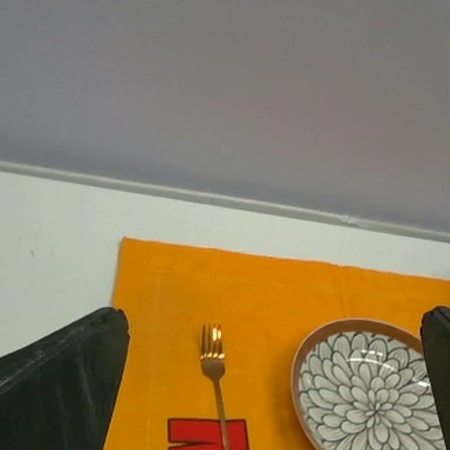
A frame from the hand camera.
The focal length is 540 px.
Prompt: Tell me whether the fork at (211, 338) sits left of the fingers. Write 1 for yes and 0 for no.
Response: 1

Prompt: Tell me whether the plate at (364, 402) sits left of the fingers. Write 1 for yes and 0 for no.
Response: 0

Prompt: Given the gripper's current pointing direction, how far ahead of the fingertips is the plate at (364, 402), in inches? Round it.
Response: about 6 inches

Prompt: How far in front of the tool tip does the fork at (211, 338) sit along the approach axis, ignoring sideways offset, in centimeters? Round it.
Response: about 21 centimeters

